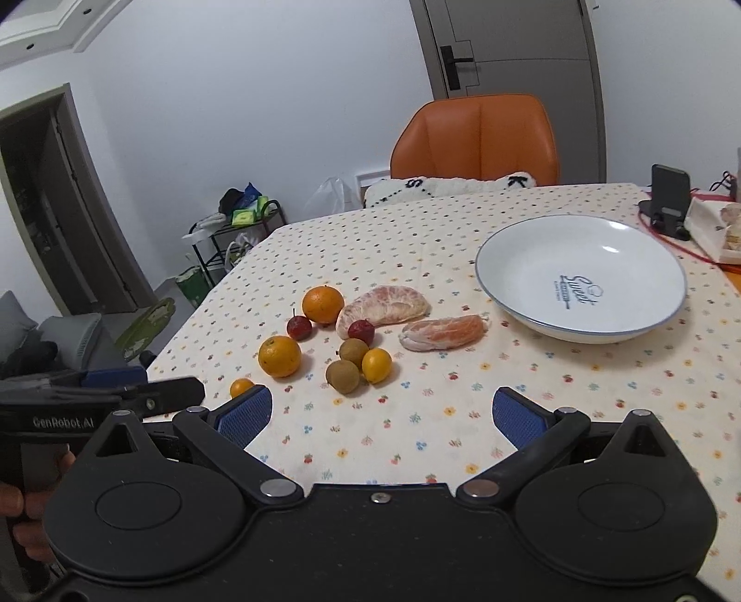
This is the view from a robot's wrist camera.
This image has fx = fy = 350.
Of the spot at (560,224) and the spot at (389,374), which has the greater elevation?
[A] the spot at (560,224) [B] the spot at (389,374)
[A] the spot at (560,224)
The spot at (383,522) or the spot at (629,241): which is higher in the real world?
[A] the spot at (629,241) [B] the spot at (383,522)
[B] the spot at (383,522)
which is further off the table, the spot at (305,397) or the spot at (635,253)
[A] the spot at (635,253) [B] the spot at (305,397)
[A] the spot at (635,253)
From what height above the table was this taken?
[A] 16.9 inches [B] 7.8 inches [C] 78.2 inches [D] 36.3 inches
[B] 7.8 inches
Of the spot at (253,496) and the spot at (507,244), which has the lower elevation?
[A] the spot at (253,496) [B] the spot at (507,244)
[B] the spot at (507,244)
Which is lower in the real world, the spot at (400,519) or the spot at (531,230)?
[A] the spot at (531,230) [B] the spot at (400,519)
[A] the spot at (531,230)
